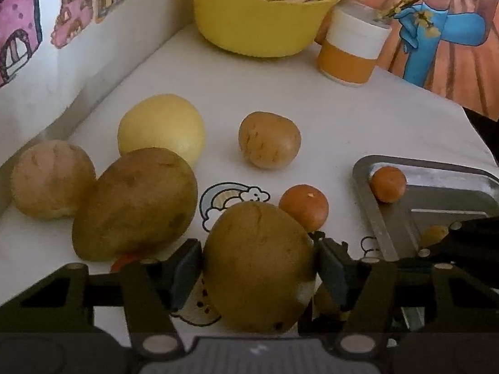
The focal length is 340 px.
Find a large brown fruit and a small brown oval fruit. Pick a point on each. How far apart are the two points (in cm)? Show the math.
Large brown fruit: at (258, 265), depth ≈ 13.3 cm
Small brown oval fruit: at (269, 139), depth ≈ 23.9 cm
Gap in the image plane ≈ 6.0 cm
Depth gap = 23.9 - 13.3 = 10.6 cm
Distance = √(gap in the image plane² + depth gap²) = √(6.0² + 10.6²) = 12.2 cm
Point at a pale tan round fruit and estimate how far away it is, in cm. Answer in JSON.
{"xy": [51, 178], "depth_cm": 14.8}
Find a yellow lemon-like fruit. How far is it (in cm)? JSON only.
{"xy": [161, 131], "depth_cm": 19.3}
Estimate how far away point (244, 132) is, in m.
0.243
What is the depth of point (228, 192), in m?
0.231
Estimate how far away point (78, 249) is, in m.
0.149
